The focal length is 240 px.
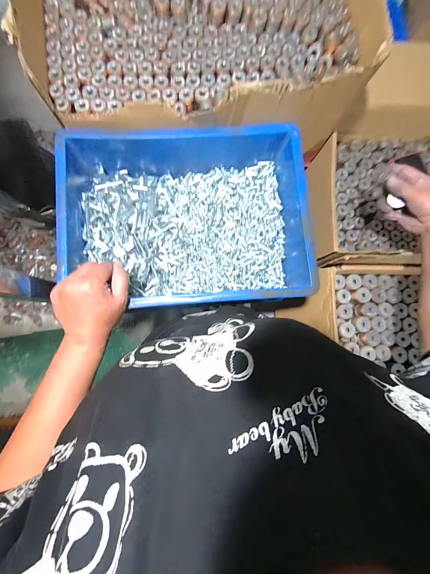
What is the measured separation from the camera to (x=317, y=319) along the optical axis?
53.1 cm

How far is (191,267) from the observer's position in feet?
1.538

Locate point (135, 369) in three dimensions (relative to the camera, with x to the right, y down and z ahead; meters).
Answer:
(-0.075, 0.078, 0.223)

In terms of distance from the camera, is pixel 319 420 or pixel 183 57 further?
pixel 183 57

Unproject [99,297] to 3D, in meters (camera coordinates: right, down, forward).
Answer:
(-0.149, 0.014, 0.307)

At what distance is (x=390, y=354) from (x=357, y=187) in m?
0.387

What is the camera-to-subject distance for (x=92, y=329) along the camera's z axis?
0.315 m

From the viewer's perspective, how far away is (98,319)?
1.033 ft

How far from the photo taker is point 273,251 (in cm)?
46.4

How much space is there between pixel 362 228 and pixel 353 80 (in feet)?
1.030

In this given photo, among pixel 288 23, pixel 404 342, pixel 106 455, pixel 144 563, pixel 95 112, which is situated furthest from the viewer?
pixel 404 342

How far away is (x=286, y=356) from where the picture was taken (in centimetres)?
23.0

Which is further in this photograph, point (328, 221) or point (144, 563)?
point (328, 221)

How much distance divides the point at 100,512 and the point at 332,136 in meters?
0.653

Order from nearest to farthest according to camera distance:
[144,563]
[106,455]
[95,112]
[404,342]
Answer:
[144,563]
[106,455]
[95,112]
[404,342]

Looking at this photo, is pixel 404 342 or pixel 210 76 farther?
pixel 404 342

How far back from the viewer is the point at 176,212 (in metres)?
0.498

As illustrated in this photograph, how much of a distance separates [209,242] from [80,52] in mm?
356

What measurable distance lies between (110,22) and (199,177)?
262mm

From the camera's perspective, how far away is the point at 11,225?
1179 millimetres

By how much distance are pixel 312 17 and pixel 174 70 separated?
24.1cm

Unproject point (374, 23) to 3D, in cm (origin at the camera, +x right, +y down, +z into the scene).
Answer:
(25.4, -41.8, 39.8)

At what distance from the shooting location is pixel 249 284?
46.8 cm
